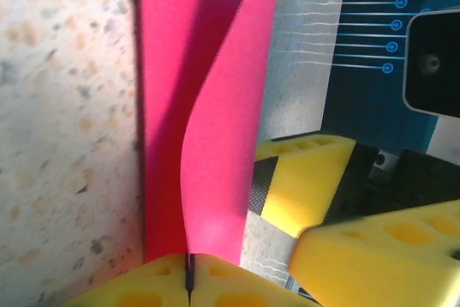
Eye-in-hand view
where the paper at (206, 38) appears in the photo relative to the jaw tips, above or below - above
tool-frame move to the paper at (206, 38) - right: 4 millimetres, up: 58 millimetres and forward: 33 millimetres
